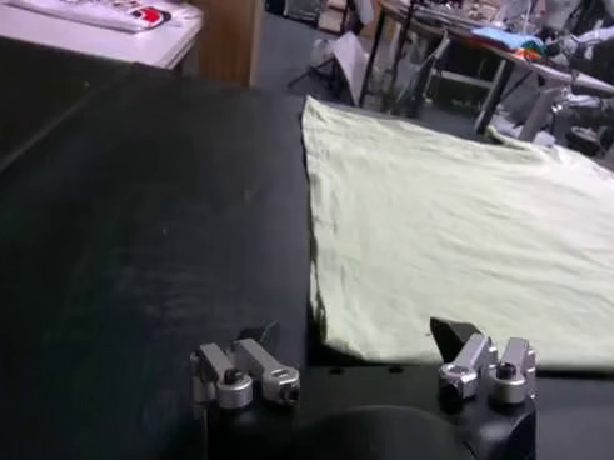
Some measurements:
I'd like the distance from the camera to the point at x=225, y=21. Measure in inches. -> 41.3 in.
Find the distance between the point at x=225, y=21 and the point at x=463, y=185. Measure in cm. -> 83.5 cm.
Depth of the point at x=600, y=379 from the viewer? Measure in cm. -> 26.5 cm.
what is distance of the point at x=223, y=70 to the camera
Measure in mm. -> 1102 mm.
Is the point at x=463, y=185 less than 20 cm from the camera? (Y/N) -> N.
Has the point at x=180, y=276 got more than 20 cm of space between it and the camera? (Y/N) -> Y.
